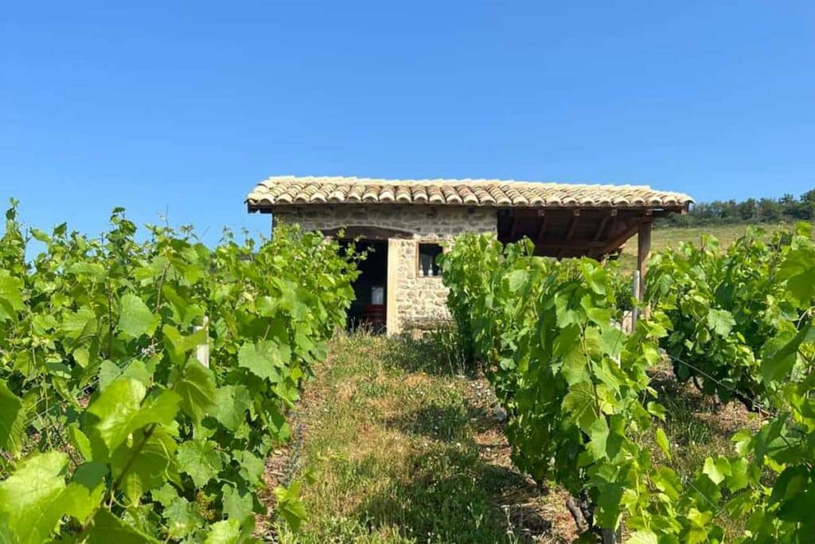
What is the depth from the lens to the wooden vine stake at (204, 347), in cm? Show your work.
Edges: (205, 315), (206, 367)
True size across the line of sight ~ 18.0 cm
Size in the image = sqrt((206 - 205)**2 + (367 - 315)**2) = 52 px
Focal length ~ 610 px
Distance from the camera = focal length * true size / size in the image = 610 * 18.0 / 52 = 211.2 cm
